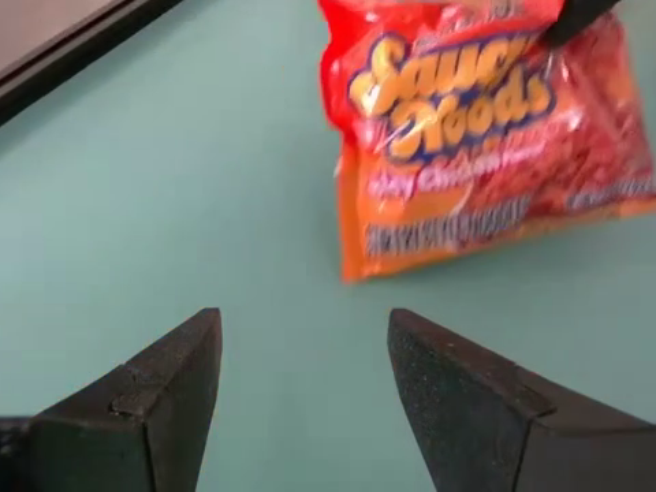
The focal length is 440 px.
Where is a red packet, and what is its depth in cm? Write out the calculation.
Location: (481, 123)
Edge pixels: (340, 140), (639, 106)
Apparent size = sqrt((639 - 340)^2 + (140 - 106)^2) = 301 px
Real size ≈ 12.0 cm
Distance = focal length * real size / apparent size = 440 * 12.0 / 301 = 17.5 cm
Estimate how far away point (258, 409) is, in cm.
18.6
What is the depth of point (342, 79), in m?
0.181
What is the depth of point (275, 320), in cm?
20.6
